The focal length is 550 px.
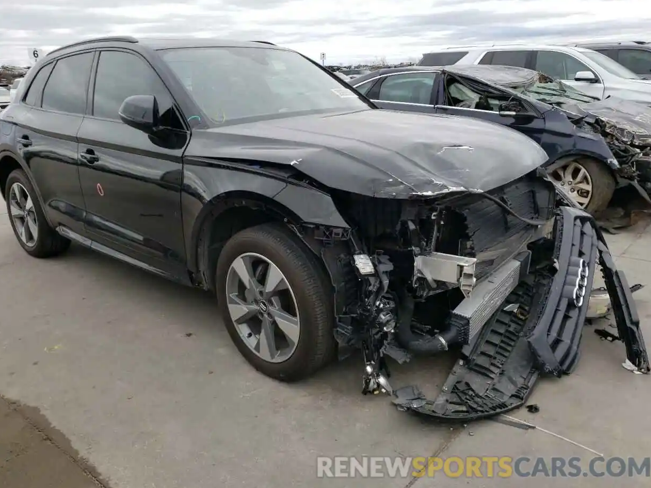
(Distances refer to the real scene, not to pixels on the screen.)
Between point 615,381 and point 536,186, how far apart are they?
4.14 ft

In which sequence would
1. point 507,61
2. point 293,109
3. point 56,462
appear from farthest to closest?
point 507,61
point 293,109
point 56,462

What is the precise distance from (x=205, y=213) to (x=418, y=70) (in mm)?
4307

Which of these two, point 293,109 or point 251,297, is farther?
point 293,109

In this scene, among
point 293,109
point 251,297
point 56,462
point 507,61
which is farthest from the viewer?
point 507,61

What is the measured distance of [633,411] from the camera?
8.79 feet

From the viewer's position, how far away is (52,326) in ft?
12.4

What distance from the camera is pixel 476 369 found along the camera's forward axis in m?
2.85

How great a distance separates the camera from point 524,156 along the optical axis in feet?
10.2

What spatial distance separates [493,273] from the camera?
3.04 m

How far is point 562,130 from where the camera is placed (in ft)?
18.3

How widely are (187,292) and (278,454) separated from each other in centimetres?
207

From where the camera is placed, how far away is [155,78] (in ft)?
11.0

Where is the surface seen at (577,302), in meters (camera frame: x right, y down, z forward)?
(1.44, 0.33, 3.13)

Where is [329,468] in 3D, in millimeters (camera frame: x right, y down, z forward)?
(16, 986, 2408)

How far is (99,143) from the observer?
3666mm

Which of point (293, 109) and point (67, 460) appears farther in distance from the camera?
point (293, 109)

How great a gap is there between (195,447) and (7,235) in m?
4.55

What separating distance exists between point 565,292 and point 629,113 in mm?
4120

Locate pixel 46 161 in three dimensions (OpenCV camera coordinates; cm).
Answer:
(-218, -65, 427)

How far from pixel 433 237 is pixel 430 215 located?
116 millimetres

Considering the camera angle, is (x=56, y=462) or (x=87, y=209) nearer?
(x=56, y=462)

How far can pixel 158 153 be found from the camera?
324cm
